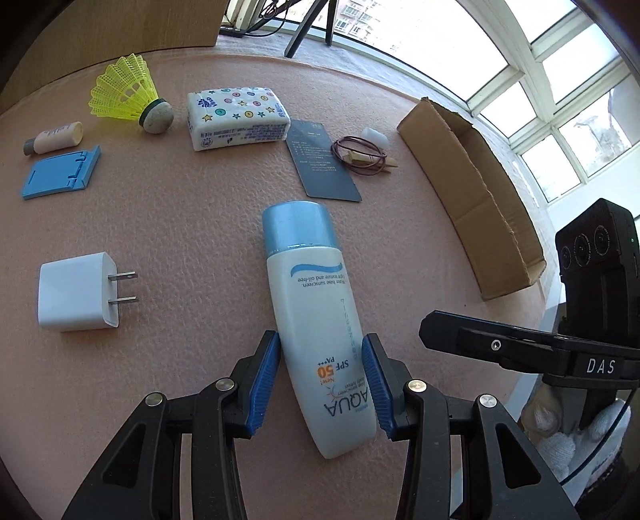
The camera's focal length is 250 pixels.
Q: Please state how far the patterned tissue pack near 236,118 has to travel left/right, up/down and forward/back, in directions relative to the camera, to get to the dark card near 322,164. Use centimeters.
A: Right 5.9 centimeters, then down 1.5 centimeters, then forward 5.5 centimeters
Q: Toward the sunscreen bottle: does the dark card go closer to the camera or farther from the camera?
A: Closer
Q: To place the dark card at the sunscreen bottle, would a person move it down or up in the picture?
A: Down
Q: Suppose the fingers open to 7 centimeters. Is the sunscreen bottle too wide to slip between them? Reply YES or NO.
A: NO
